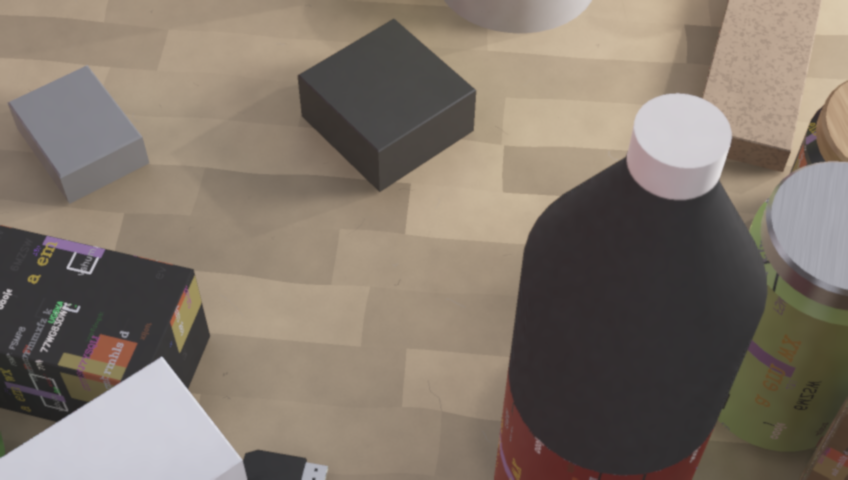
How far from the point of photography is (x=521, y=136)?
79.5 centimetres

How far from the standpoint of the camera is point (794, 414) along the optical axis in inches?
24.88

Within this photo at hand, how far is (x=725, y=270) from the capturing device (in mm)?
422

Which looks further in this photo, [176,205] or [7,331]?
[176,205]

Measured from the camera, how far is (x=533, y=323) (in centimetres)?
45.3

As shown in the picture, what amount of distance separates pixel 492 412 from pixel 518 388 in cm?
18.8

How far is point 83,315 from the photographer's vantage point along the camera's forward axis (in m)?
0.636

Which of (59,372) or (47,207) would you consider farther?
(47,207)

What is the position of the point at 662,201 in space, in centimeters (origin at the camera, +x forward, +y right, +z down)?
(39.9, 7.5, -1.2)

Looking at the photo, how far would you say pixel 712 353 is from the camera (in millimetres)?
432

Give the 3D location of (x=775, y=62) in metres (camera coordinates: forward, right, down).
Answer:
(0.804, 0.223, -0.112)

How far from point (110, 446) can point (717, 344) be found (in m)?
0.282

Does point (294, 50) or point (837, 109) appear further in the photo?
point (294, 50)

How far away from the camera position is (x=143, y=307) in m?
0.639

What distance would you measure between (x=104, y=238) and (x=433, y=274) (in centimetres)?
19.5

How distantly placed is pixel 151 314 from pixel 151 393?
63 millimetres

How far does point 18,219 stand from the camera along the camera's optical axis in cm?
75.4
